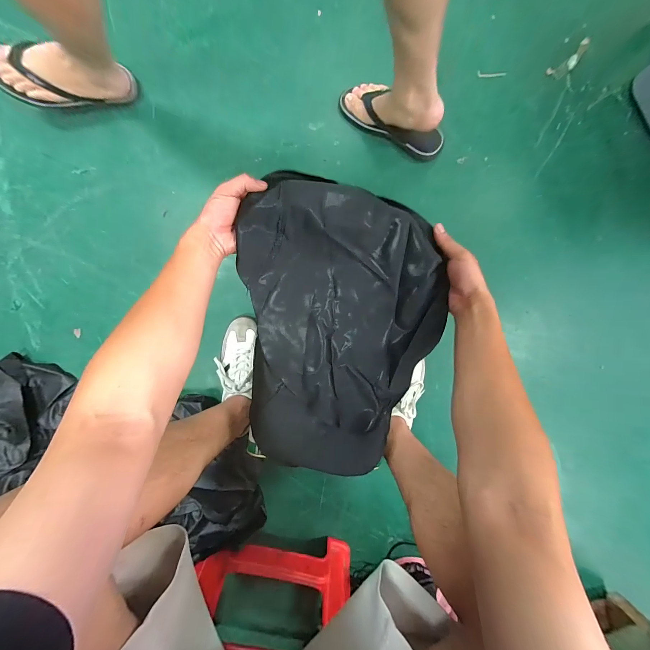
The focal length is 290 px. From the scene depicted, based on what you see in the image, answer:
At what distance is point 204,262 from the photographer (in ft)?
1.275

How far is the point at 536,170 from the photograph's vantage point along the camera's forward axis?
2.369ft

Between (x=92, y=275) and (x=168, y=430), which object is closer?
(x=168, y=430)

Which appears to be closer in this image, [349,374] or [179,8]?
[349,374]

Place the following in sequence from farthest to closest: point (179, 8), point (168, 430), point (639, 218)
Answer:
point (639, 218) → point (179, 8) → point (168, 430)

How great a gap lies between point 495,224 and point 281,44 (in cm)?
68.2

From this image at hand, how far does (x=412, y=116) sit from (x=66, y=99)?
2.431 feet

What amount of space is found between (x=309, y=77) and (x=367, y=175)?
0.910ft

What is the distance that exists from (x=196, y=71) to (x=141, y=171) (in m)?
0.269

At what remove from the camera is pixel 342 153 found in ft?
2.294

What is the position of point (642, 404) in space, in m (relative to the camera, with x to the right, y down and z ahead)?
(0.834, 0.208, 0.754)

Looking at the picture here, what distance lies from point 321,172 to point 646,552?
4.301 feet

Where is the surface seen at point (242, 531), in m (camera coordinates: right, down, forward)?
(-0.183, 0.459, 0.639)

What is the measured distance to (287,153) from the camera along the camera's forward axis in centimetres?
70.0

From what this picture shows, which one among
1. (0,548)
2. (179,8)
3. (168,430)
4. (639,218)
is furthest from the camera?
(639,218)

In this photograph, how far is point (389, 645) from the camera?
1.073ft

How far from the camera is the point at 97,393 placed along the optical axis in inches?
10.34

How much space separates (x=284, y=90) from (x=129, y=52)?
1.151 feet

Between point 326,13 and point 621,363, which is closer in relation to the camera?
point 326,13

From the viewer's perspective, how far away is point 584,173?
0.710 meters

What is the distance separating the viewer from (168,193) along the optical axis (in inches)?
27.01

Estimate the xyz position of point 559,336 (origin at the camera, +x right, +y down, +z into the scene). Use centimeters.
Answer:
(63.0, 3.1, 77.2)

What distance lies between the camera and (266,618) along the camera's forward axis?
2.289 ft
